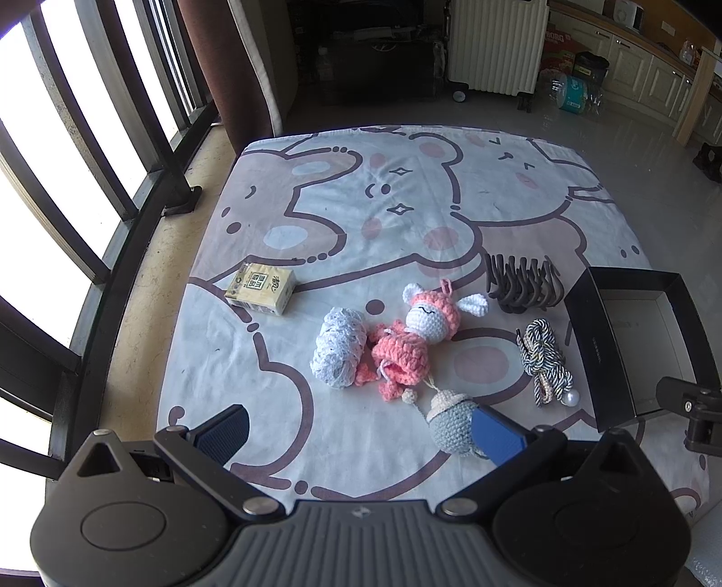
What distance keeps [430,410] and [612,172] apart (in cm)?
112.2

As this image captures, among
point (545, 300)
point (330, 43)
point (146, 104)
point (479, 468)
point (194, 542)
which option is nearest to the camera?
point (194, 542)

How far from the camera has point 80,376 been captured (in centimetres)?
31.1

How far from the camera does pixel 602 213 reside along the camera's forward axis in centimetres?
45.9

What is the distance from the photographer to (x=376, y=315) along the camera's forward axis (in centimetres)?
38.2

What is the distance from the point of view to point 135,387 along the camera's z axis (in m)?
0.419

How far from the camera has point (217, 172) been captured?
667 mm

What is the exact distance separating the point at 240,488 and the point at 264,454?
0.910 ft

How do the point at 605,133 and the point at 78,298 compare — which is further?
the point at 605,133

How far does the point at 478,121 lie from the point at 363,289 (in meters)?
0.942

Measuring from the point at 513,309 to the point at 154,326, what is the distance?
1.711 ft

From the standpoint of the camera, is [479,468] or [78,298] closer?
[479,468]

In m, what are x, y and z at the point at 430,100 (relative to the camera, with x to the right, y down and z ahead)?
(0.260, -0.849, 1.016)

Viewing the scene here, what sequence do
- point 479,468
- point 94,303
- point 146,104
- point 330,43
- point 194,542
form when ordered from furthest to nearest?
point 330,43 > point 146,104 > point 94,303 > point 479,468 > point 194,542

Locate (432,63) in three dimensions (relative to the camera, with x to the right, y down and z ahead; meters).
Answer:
(0.247, -0.905, 0.862)

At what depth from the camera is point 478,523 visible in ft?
0.185

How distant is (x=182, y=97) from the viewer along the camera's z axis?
1.763 feet

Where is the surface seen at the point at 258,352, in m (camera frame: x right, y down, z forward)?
(-0.115, 0.026, 0.372)

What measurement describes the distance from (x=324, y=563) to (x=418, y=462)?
281mm

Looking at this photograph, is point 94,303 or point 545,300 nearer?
point 545,300

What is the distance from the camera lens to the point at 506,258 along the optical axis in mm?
411

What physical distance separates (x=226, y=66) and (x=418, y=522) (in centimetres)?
70.6

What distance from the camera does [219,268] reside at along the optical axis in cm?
44.5
